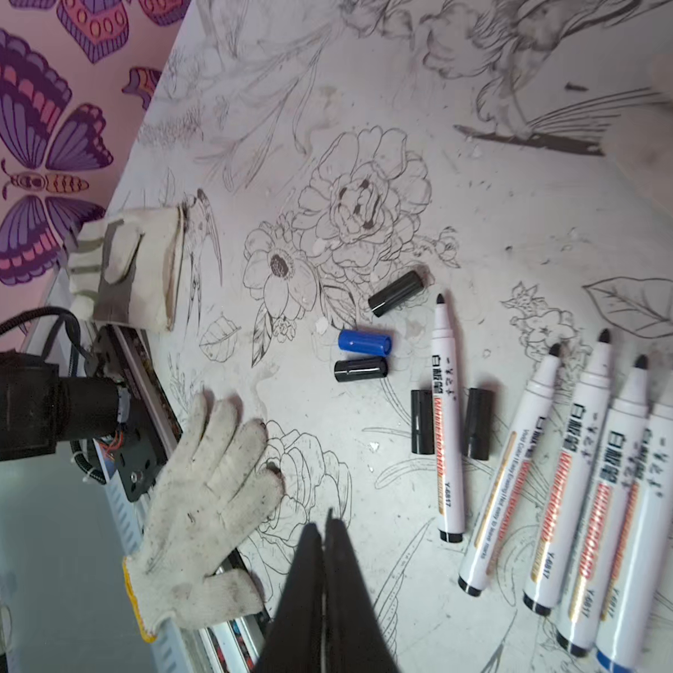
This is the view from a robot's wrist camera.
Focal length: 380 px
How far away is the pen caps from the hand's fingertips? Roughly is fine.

6 inches

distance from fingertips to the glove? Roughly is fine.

11 inches

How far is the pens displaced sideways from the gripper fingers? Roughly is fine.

Right by 5 inches

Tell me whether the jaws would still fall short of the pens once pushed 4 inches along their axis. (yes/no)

No

